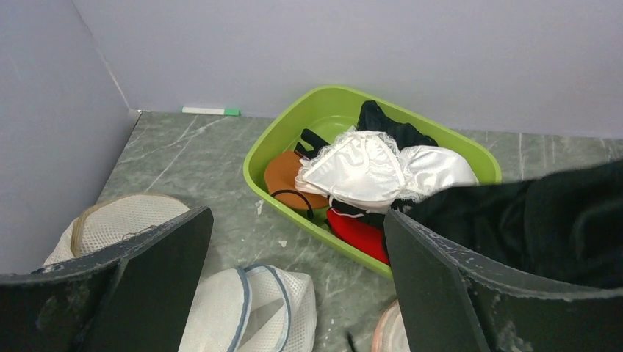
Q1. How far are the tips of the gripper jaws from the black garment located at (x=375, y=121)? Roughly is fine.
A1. 40 cm

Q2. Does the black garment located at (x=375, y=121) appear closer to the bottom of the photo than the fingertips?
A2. no

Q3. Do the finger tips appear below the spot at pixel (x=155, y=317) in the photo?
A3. no

